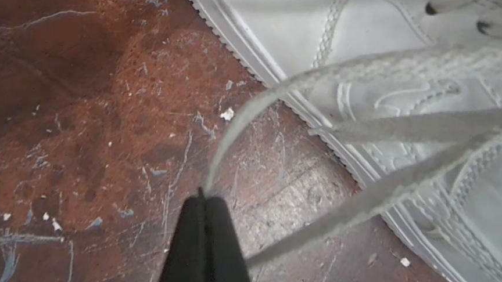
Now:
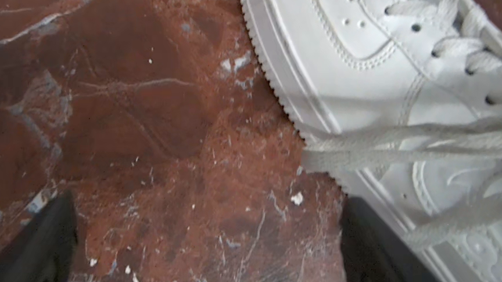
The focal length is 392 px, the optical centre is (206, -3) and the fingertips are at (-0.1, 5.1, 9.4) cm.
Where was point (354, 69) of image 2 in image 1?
out of view
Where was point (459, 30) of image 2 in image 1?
out of view
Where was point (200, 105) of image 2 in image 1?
[105, 34]
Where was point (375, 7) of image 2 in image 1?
out of view
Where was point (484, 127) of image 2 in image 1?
[420, 48]
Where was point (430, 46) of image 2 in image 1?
out of view
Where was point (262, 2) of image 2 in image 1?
out of view
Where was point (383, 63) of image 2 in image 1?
out of view
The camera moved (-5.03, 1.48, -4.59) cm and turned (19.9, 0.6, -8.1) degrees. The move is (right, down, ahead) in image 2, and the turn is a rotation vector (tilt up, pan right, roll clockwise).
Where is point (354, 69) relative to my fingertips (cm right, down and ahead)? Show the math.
In image 1: out of view, so can't triangulate
Depth: about 18.5 cm
Right of the camera: about 7.0 cm
Down from the camera: about 3.2 cm
Offset = (right, down, depth) - fingertips = (7.0, 3.2, 18.5) - (-0.1, 5.1, 9.4) = (7.1, -1.9, 9.1) cm
Between the fingers? no
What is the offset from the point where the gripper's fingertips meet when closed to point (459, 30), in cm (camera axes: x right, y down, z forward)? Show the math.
In image 1: out of view, so can't triangulate
Depth: about 17.5 cm
Right of the camera = (x - centre x) * depth / focal length = (459 - 206) * 17.5 / 392 = 11.3 cm
Down from the camera = (y - centre y) * depth / focal length = (30 - (-3)) * 17.5 / 392 = 1.5 cm
Offset = (right, down, depth) - fingertips = (11.3, 1.5, 17.5) - (-0.1, 5.1, 9.4) = (11.4, -3.6, 8.1) cm
Between the fingers? no
